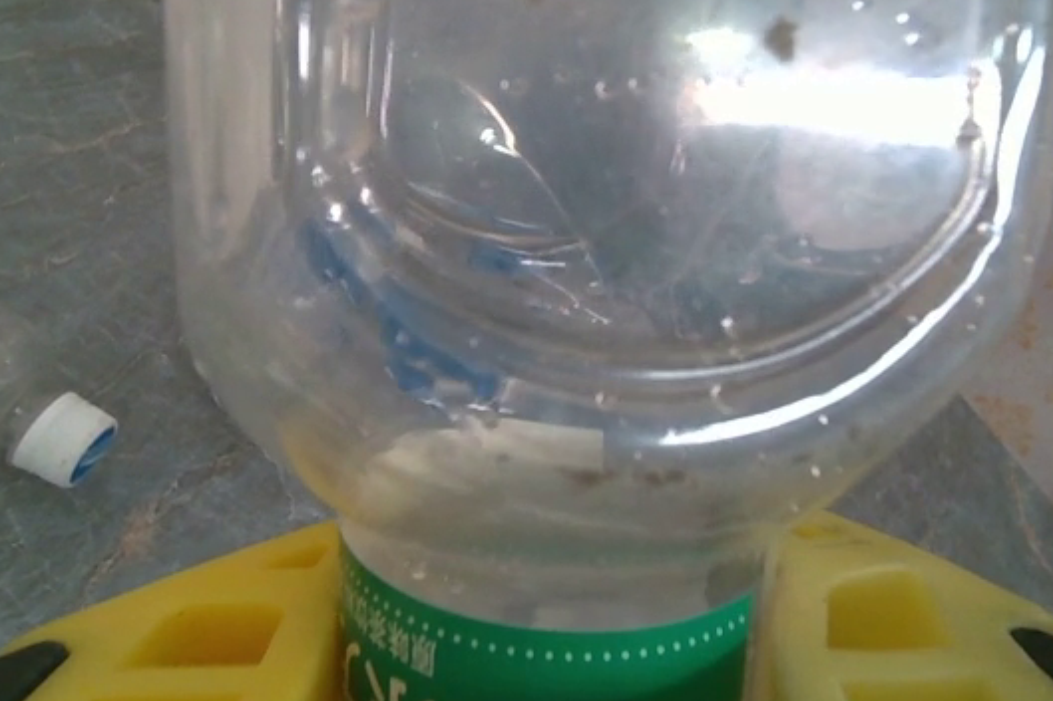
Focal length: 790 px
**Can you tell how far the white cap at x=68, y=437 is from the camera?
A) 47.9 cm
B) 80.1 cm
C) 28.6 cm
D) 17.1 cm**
C

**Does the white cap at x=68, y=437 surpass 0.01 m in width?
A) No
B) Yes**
B

